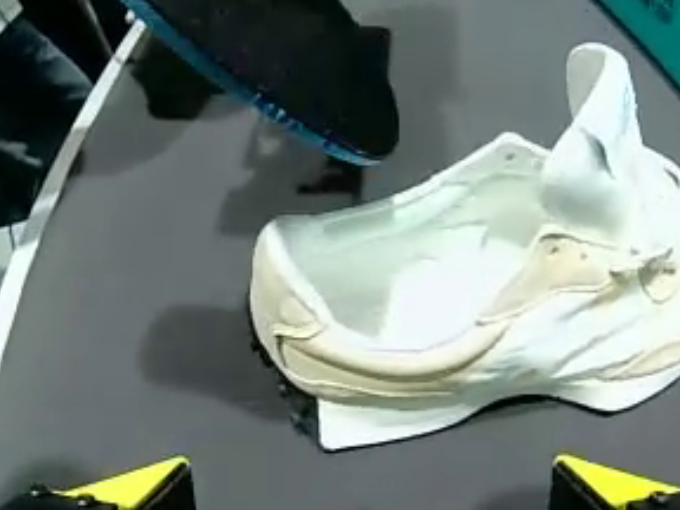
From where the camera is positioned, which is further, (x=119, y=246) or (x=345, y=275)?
(x=119, y=246)

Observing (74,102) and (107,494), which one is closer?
(107,494)

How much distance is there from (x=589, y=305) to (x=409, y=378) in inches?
3.26

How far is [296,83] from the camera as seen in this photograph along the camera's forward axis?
0.131 metres

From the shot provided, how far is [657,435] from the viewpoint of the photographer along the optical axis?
218 mm

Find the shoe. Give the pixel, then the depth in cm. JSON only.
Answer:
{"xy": [504, 298], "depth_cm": 18.0}

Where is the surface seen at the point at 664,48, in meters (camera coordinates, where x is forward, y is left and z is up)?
(0.399, -0.324, 0.217)

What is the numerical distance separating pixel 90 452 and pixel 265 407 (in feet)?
0.399

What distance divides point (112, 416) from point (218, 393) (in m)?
0.076

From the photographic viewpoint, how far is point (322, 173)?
15.03 inches

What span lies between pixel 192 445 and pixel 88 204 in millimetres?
265

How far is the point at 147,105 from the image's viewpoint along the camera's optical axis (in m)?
0.508

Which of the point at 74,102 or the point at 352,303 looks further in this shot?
the point at 74,102

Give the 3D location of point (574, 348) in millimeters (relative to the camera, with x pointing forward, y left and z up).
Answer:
(200, -103, -40)

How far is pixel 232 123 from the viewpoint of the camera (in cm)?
44.8

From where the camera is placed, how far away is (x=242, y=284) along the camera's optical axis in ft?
1.080

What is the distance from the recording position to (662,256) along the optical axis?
19.3 centimetres

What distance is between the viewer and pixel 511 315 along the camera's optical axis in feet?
0.602
